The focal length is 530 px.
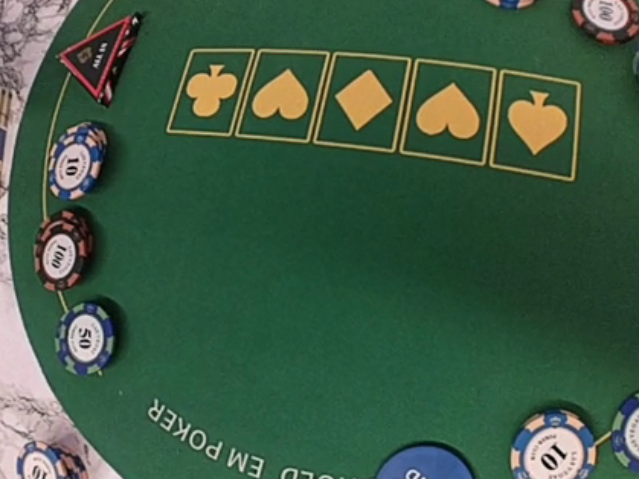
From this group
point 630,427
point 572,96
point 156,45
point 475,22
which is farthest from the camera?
point 156,45

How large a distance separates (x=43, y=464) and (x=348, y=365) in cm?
18.5

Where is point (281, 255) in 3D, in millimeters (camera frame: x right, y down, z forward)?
(-19, 8, 263)

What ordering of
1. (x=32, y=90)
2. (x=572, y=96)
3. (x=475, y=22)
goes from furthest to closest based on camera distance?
(x=32, y=90), (x=475, y=22), (x=572, y=96)

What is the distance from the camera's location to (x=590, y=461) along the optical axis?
19.8 cm

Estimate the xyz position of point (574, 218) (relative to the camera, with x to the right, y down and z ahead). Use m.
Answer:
(0.122, -0.012, 0.232)

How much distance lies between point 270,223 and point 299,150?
4.1 cm

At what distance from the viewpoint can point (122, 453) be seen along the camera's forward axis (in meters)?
0.263

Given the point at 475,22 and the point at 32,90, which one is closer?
the point at 475,22

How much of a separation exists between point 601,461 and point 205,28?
0.326 meters

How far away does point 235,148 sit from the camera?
0.282 meters

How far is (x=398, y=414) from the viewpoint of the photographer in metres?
0.234

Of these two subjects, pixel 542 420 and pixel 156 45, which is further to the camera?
pixel 156 45

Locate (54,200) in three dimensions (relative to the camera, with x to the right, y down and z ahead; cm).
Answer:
(-17.0, -2.8, 30.9)

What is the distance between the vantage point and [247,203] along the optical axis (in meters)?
0.274

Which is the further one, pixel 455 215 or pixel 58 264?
pixel 58 264

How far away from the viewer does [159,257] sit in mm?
281

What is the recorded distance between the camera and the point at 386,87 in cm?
26.8

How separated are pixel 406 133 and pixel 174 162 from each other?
130mm

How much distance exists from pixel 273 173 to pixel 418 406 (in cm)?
13.8

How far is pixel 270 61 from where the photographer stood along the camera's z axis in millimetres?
289

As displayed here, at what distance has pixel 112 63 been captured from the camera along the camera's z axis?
1.012 feet

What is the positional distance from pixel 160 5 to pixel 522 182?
0.836 ft
